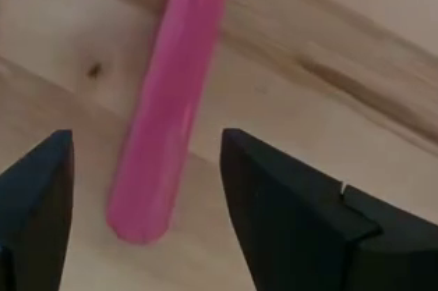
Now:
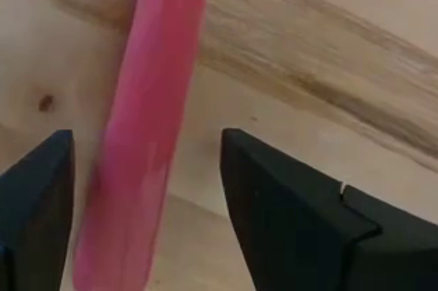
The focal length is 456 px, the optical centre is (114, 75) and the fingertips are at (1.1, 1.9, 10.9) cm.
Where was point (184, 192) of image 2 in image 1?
[204, 152]
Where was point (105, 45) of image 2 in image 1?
[145, 26]
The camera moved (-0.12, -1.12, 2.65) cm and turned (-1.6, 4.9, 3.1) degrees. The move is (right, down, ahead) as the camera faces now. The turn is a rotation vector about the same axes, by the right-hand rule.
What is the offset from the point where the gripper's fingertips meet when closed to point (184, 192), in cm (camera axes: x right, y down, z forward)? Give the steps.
In image 1: (204, 152)
Lens distortion: small
Corrected for the turn = (204, 152) rotated by (1.6, -4.9, -3.1) degrees = (167, 134)
Disparity in y = 134 - 192 = -58 px
Pixels from centre = 134 - 75 = 59 px
Depth = (focal length * move down - pixels from centre * move ahead) / disparity = (456 * (-1.12) - 59 * 2.65) / (-58) = (-510.72 - 156.35) / (-58) = -667.07 / (-58) = 11.5 cm
Right of the camera = (x - centre x) * depth / focal length = (184 - 114) * 11.5 / 456 = 1.8 cm
Down from the camera = (y - centre y) * depth / focal length = (192 - 75) * 11.5 / 456 = 3.0 cm
Offset = (right, down, depth) - fingertips = (1.8, 3.0, 11.5) - (1.1, 1.9, 10.9) = (0.7, 1.1, 0.6) cm
Is that point where the fingertips would close? maybe
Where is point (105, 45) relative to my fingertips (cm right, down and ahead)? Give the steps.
In image 1: (145, 26)
Lens distortion: small
Corrected for the turn = (145, 26) rotated by (1.6, -4.9, -3.1) degrees = (103, 13)
Disparity in y = 13 - 45 = -32 px
Pixels from centre = 13 - 75 = -62 px
Depth = (focal length * move down - pixels from centre * move ahead) / disparity = (456 * (-1.12) - (-62) * 2.65) / (-32) = (-510.72 - (-164.3)) / (-32) = -346.42 / (-32) = 10.8 cm
Right of the camera = (x - centre x) * depth / focal length = (105 - 114) * 10.8 / 456 = -0.2 cm
Down from the camera = (y - centre y) * depth / focal length = (45 - 75) * 10.8 / 456 = -0.7 cm
Offset = (right, down, depth) - fingertips = (-0.2, -0.7, 10.8) - (1.1, 1.9, 10.9) = (-1.3, -2.6, -0.1) cm
Is that point where the fingertips would close? no
